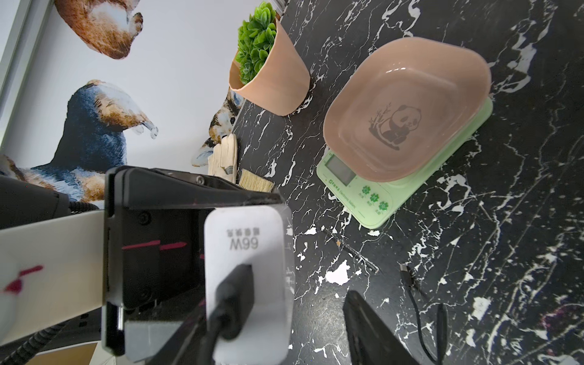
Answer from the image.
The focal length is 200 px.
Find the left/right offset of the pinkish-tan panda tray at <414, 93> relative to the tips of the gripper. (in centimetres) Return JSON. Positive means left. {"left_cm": -15.5}
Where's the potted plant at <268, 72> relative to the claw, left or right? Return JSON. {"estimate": "left"}
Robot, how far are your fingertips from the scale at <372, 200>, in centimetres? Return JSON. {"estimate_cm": 20.6}
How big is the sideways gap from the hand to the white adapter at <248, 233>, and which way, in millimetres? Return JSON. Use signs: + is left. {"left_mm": 12}
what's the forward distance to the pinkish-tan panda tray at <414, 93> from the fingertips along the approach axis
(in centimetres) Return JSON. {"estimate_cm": 20.2}
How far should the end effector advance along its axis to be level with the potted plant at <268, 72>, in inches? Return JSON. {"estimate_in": 12.6}
